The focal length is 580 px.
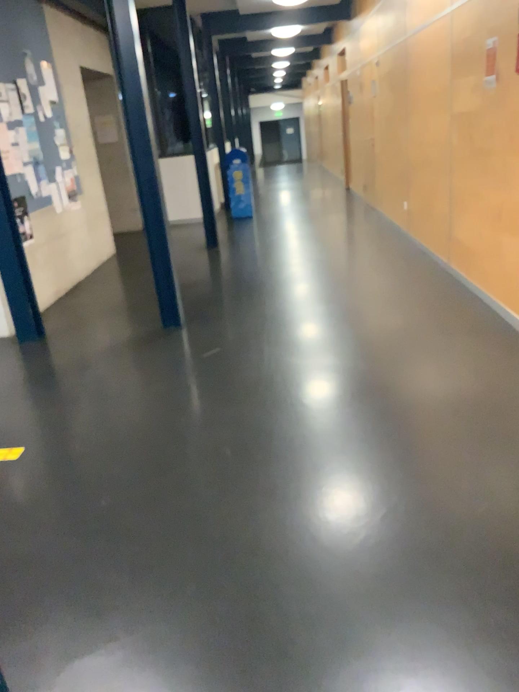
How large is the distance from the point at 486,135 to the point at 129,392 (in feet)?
9.65

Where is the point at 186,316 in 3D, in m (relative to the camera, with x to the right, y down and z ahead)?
(-0.58, -0.18, 4.68)

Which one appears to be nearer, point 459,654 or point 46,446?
point 459,654

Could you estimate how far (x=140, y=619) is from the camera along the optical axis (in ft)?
5.90

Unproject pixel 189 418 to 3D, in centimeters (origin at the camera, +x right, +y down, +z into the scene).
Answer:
(-36, 42, 302)

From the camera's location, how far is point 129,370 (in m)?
3.74

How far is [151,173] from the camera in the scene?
414cm

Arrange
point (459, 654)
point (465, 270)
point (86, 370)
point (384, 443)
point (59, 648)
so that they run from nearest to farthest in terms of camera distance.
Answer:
1. point (459, 654)
2. point (59, 648)
3. point (384, 443)
4. point (86, 370)
5. point (465, 270)

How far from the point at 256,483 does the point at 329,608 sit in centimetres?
72

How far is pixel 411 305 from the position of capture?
4.36 metres

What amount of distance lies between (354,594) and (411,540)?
32 cm

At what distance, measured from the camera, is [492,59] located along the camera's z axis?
3.79 m

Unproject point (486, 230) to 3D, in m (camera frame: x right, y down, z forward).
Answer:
(1.63, -0.78, 4.15)

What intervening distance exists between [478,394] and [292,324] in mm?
1616

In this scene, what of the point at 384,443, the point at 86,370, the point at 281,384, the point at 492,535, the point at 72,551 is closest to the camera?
the point at 492,535

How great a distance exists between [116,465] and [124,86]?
2.63m

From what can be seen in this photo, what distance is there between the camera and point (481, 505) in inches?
83.8

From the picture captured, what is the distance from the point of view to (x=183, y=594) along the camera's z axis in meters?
1.87

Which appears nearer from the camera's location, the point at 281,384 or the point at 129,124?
the point at 281,384

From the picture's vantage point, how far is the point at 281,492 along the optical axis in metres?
2.34

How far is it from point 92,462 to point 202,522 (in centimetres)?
77

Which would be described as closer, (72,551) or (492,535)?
(492,535)

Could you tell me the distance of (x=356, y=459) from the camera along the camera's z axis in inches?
98.6
